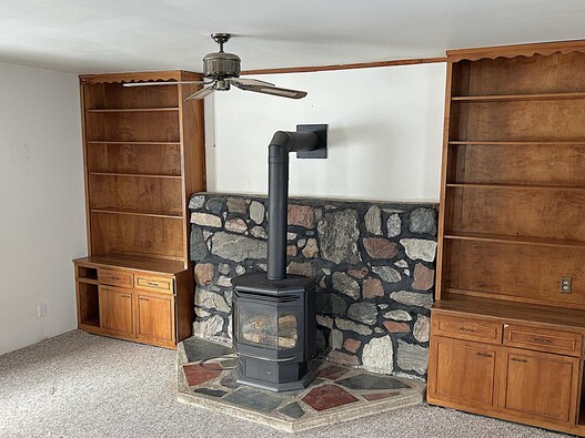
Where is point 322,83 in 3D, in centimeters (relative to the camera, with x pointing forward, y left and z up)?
(442, -25, 114)

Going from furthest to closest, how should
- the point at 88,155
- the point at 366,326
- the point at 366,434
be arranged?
the point at 88,155, the point at 366,326, the point at 366,434

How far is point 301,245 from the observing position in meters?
4.42

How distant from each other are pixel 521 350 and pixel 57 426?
315 centimetres

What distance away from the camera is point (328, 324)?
440cm

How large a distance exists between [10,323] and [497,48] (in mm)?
4568

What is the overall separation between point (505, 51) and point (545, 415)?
2.44 meters

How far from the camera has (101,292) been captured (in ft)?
16.8

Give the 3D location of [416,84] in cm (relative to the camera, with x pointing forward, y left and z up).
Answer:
(407, -96, 104)

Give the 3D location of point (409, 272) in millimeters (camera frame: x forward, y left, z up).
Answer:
(4020, -896, -410)

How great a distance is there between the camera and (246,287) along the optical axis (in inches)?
156

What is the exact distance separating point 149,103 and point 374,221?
2.64m

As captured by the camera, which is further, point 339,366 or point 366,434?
point 339,366

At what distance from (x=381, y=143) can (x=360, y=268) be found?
1.02 m

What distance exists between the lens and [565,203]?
3.73 meters

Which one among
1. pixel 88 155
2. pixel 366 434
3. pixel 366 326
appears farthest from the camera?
pixel 88 155

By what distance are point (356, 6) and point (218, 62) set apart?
36.1 inches

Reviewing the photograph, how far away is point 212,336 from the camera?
494 cm

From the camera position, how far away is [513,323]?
350 cm

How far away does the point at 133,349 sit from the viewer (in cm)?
486

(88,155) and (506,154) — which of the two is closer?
(506,154)

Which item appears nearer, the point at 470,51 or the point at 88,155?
the point at 470,51

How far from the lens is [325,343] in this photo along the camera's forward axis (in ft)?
14.5
